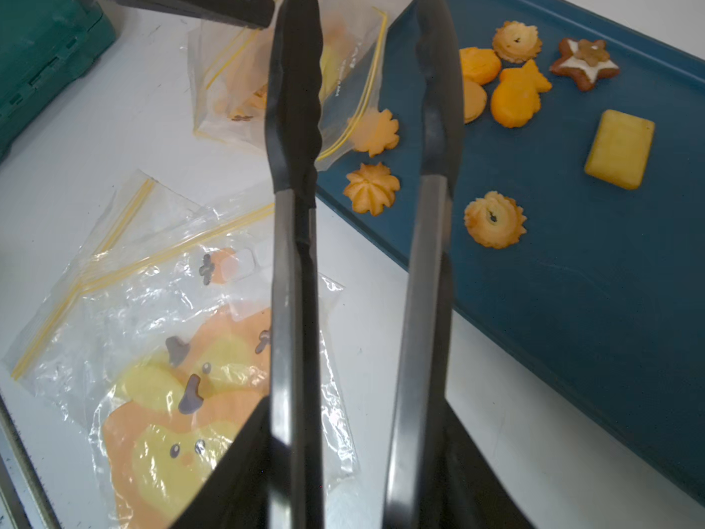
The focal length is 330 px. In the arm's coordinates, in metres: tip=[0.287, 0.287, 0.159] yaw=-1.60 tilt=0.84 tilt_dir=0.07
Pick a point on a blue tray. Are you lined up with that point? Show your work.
Blue tray: pixel (649, 299)
Spot straight below the gripper: (371, 386)
Offset right in the picture ~ 0.188 m
Offset up in the picture ~ 0.052 m
Picture right, in the arm's axes = (cos(yaw), sin(yaw)) = (cos(-1.60), sin(-1.60)) = (-0.029, -1.000)
Picture up, in the arm's axes = (-sin(yaw), cos(yaw)) = (1.000, -0.029)
Move = offset right * picture right + offset up * picture up = 0.188 * (-0.029, -1.000) + 0.052 * (1.000, -0.029) = (0.047, -0.190) m
New position = tip + move = (0.287, 0.287) + (0.047, -0.190) = (0.334, 0.097) m
Distance to move = sqrt(0.047**2 + (-0.190)**2) = 0.196 m
Lined up (within 0.02 m)? 0.196 >= 0.02, so no
